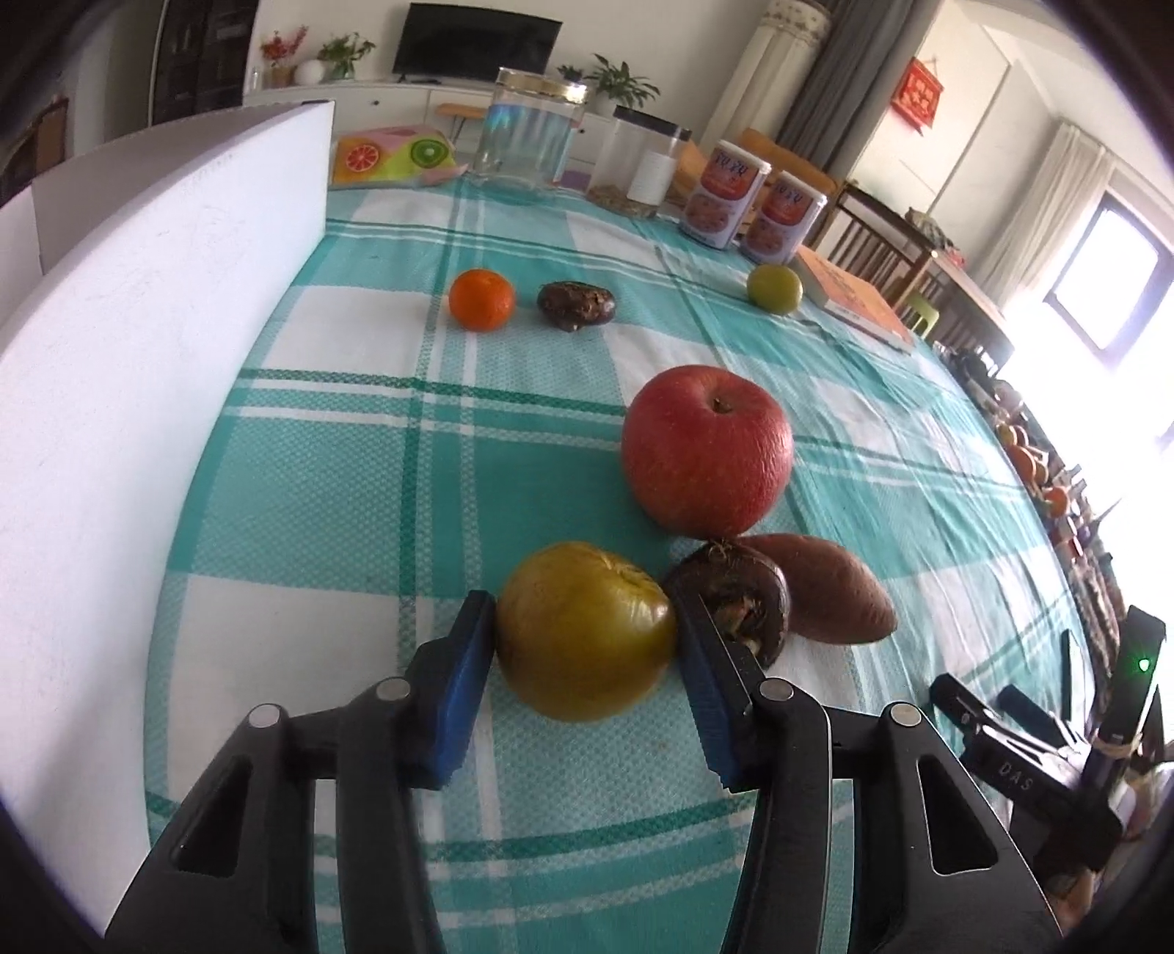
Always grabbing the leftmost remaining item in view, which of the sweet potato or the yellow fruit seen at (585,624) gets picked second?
the sweet potato

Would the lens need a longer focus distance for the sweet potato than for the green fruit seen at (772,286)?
no

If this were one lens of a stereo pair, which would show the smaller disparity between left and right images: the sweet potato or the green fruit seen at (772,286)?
the green fruit

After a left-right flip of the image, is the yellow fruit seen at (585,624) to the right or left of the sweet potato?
right

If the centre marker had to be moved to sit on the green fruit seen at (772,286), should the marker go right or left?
right

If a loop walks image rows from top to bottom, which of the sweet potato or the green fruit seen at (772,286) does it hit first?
the green fruit

